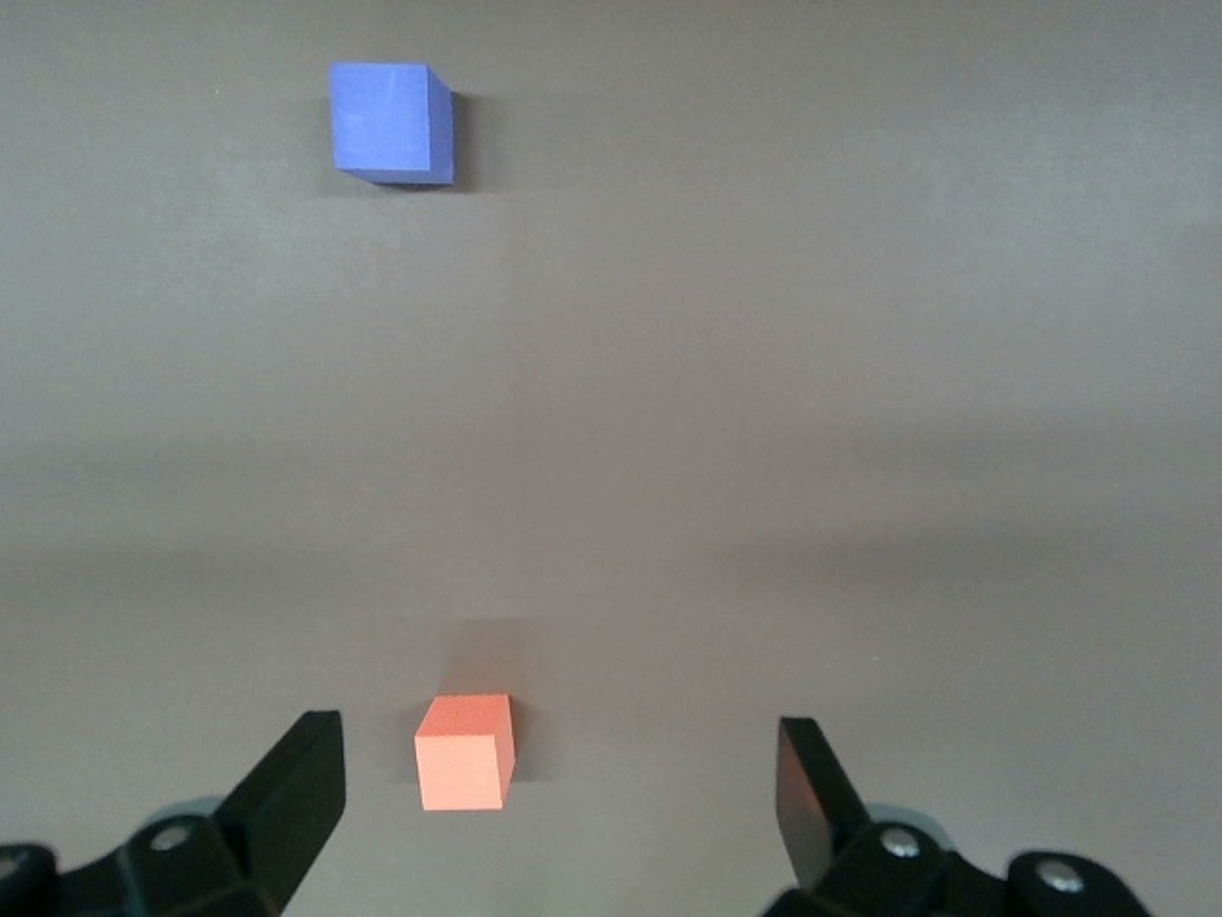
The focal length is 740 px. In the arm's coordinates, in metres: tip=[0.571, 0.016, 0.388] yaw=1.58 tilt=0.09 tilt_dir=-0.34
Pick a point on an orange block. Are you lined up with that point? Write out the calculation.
Orange block: at (464, 736)
Spot straight below the gripper: (612, 435)
Error right in the picture ≈ -0.110 m
Error up in the picture ≈ -0.216 m
Picture right, in the arm's axes = (cos(yaw), sin(yaw)) = (cos(1.58), sin(1.58)) = (-0.009, 1.000)
Picture up, in the arm's axes = (-sin(yaw), cos(yaw)) = (-1.000, -0.009)
Move = error right · picture right + error up · picture up = -0.110 · (-0.009, 1.000) + (-0.216) · (-1.000, -0.009) = (0.217, -0.108) m
Target = tip + move = (0.571, 0.016) + (0.217, -0.108) = (0.788, -0.092) m
Distance to move = √(0.217² + (-0.108)²) = 0.242 m
Lined up (within 0.02 m)? 0.242 ≥ 0.02, so no
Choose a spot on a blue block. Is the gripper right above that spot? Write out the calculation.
Blue block: at (392, 109)
Spot straight below the gripper: (612, 435)
Error right in the picture ≈ -0.130 m
Error up in the picture ≈ 0.211 m
Picture right, in the arm's axes = (cos(yaw), sin(yaw)) = (cos(1.58), sin(1.58)) = (-0.009, 1.000)
Picture up, in the arm's axes = (-sin(yaw), cos(yaw)) = (-1.000, -0.009)
Move = error right · picture right + error up · picture up = -0.130 · (-0.009, 1.000) + 0.211 · (-1.000, -0.009) = (-0.210, -0.132) m
Target = tip + move = (0.571, 0.016) + (-0.210, -0.132) = (0.361, -0.116) m
Distance to move = √((-0.210)² + (-0.132)²) = 0.248 m
Lined up (within 0.02 m)? 0.248 ≥ 0.02, so no
